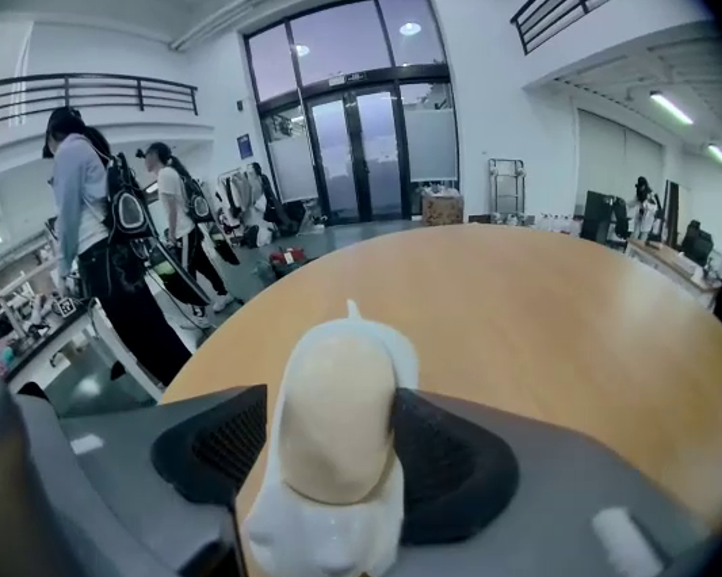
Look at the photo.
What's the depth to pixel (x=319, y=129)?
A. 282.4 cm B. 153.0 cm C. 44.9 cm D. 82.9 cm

A

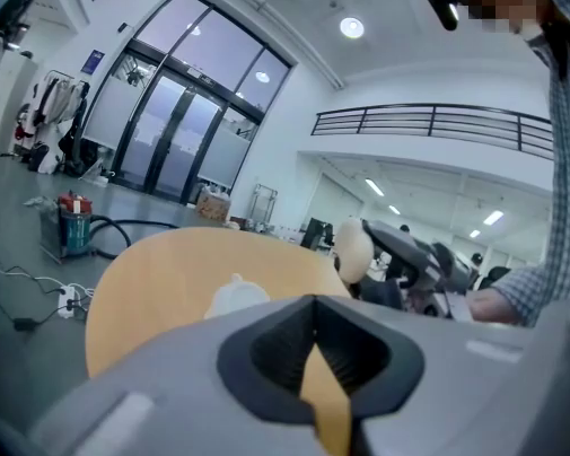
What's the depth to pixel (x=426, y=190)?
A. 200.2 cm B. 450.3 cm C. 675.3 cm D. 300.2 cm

D

